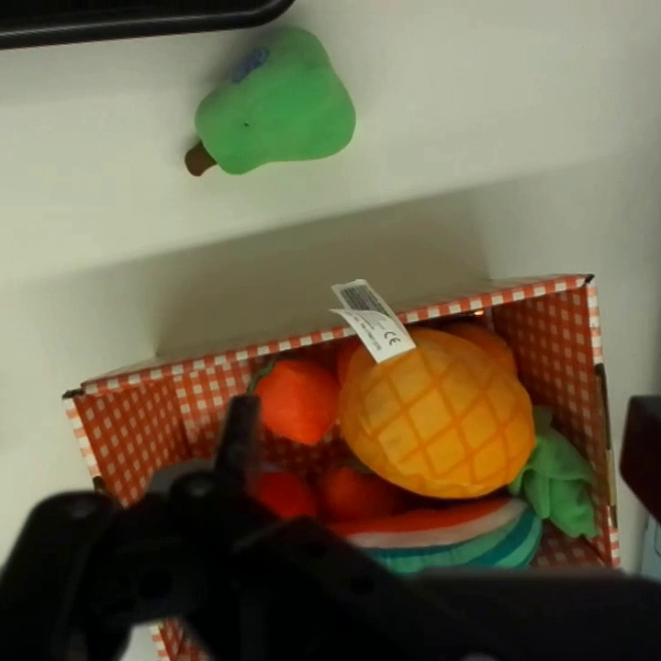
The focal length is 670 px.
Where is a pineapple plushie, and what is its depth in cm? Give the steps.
Position in the image: (435, 407)
Endpoints: (346, 378), (530, 452)
Apparent size = √((530 − 346)² + (452 − 378)²) = 198 px
True size ≈ 9.5 cm
Depth = focal length × true size ÷ apparent size = 670 × 9.5 ÷ 198 = 32.1 cm
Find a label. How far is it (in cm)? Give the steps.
Position in the image: (365, 313)
Endpoints: (339, 284), (400, 354)
Apparent size = √((400 − 339)² + (354 − 284)²) = 93 px
True size ≈ 4.4 cm
Depth = focal length × true size ÷ apparent size = 670 × 4.4 ÷ 93 = 31.7 cm
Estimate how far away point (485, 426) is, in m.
0.308
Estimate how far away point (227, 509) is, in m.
0.109
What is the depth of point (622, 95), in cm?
40.1
